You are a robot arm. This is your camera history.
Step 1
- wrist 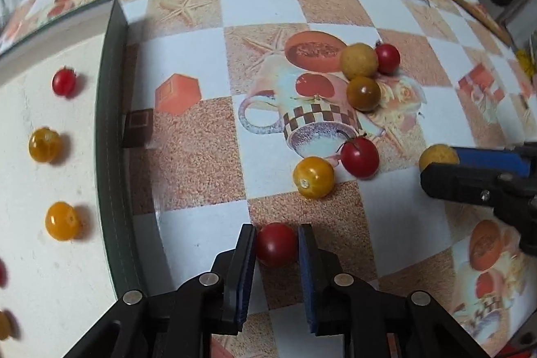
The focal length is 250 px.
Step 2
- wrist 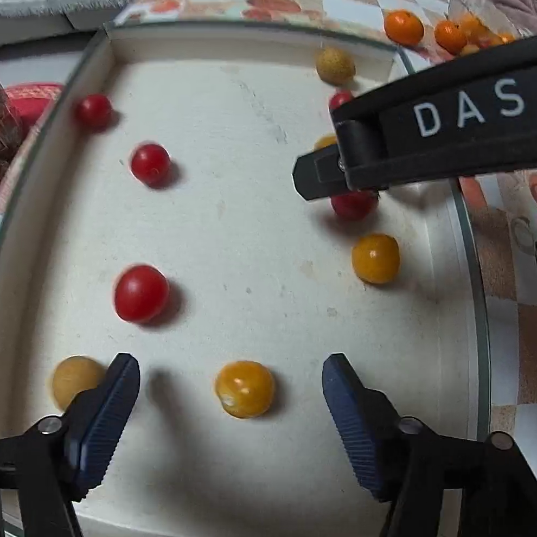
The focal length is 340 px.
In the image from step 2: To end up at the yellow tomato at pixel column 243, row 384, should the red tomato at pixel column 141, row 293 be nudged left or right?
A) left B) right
B)
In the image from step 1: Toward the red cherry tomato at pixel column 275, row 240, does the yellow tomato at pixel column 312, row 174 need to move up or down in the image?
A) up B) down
B)
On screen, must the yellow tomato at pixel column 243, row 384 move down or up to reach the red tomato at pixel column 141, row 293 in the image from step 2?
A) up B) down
A)
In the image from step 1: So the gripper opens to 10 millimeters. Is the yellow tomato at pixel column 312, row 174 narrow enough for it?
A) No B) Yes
A)
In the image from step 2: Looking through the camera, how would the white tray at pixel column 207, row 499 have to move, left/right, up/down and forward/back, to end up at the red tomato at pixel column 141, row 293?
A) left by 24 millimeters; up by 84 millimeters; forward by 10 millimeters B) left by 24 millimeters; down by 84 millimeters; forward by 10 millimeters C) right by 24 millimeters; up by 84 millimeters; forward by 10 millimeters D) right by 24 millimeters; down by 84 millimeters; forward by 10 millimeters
A)
